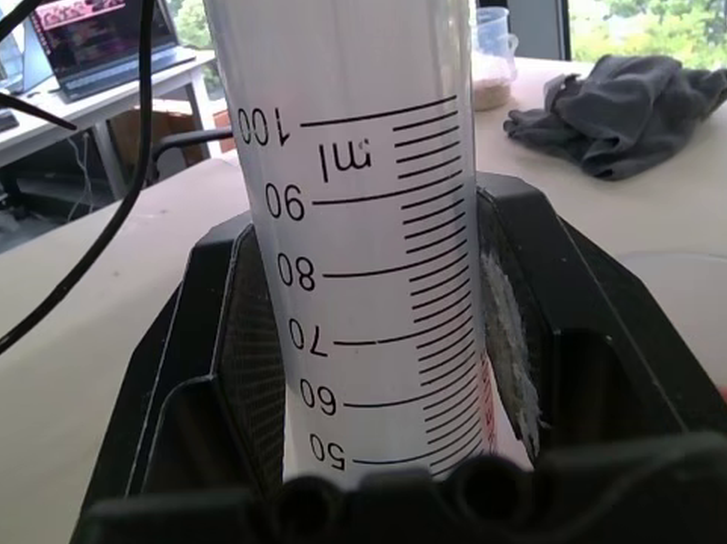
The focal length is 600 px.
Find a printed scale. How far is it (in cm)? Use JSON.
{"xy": [358, 206], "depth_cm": 7.5}
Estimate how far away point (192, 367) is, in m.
0.06
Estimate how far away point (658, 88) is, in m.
0.48
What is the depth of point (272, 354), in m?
0.08
